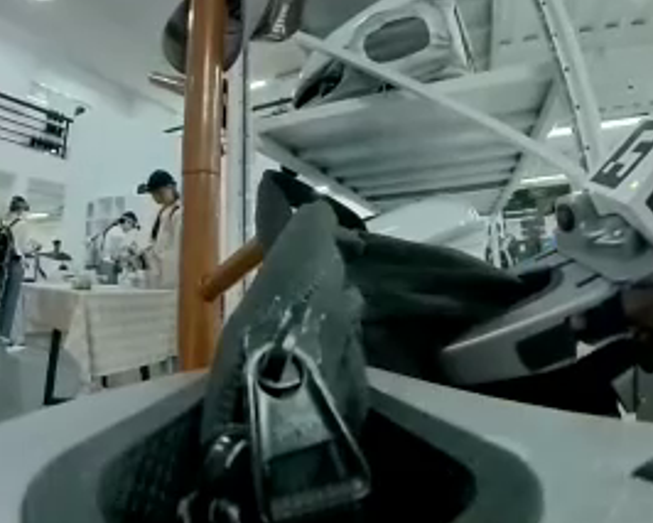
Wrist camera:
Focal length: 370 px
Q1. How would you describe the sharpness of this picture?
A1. It is fairly soft and low in resolution, with blurry detail in the background.

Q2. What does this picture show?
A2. A close view of dark fabric with a metal fitting hanging by a brown pole and a metal shelf, with people around a cloth-covered table in the background of a bright room.

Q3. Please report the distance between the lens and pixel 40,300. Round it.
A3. Around 1.67 m

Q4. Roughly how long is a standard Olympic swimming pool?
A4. 50 metres

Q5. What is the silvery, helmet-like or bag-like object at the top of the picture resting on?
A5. A metal shelf

